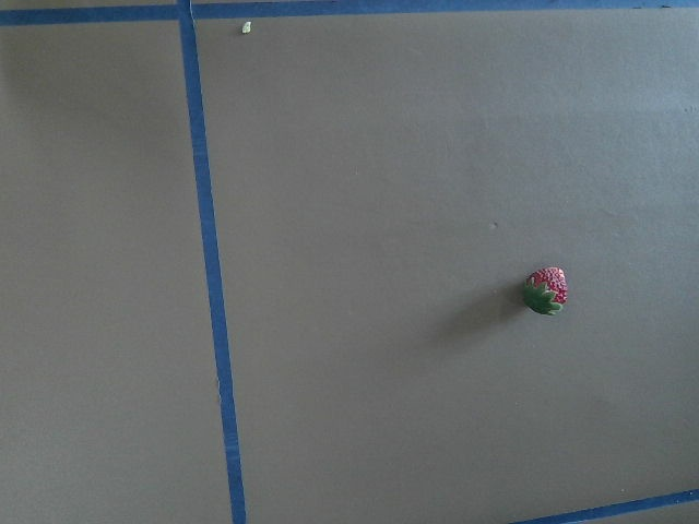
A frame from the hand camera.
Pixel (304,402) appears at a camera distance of 36.3 cm.
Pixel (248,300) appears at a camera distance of 35.2 cm.
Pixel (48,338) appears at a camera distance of 33.4 cm.
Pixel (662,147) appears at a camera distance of 38.8 cm.
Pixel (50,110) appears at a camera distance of 32.4 cm.
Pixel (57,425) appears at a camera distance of 33.9 cm.
